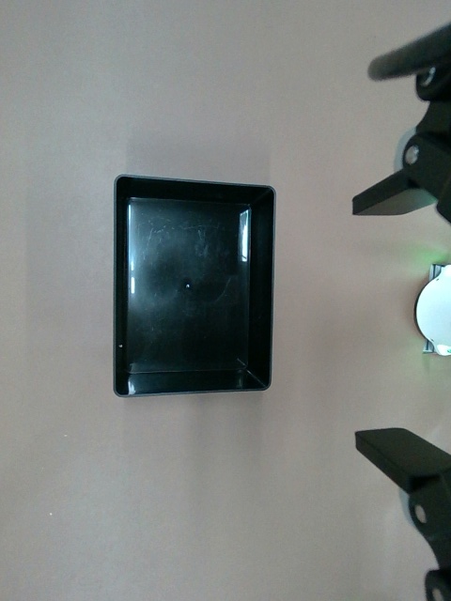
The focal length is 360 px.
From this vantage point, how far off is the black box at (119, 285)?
roughly 567 mm
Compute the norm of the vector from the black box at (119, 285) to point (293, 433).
roughly 429 mm
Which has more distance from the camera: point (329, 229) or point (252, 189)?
point (329, 229)
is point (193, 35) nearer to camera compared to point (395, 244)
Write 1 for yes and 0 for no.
1
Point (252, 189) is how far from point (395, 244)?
roughly 334 mm
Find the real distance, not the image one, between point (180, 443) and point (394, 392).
roughly 440 mm
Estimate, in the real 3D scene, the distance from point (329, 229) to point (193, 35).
roughly 412 mm
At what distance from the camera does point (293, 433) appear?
roughly 700 mm
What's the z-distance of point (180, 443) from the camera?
roughly 655 mm
